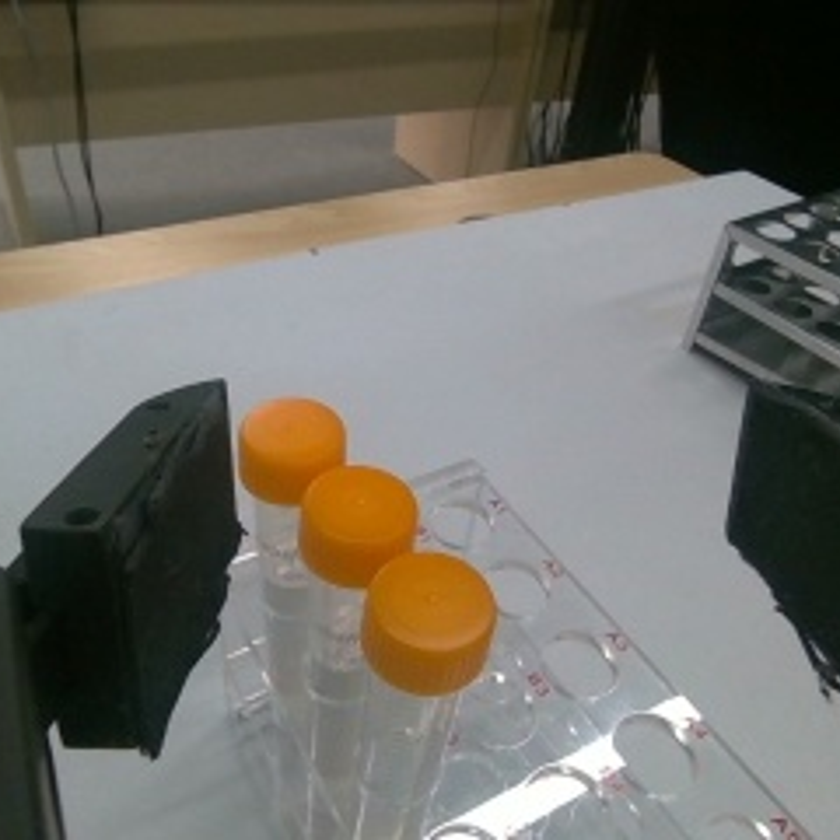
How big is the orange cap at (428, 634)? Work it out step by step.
Actual size: about 2.2 cm
Edge pixels: (428, 554), (428, 694)
Apparent size = 694 - 554 = 140 px
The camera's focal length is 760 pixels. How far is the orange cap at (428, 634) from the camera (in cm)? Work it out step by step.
Depth = focal length * actual size / apparent size = 760 * 2.2 / 140 = 11.9 cm
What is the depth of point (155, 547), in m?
0.07
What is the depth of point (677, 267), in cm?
48.4
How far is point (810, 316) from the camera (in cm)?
36.6
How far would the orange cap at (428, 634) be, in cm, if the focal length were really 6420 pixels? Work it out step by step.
Depth = focal length * actual size / apparent size = 6420 * 2.2 / 140 = 100.9 cm
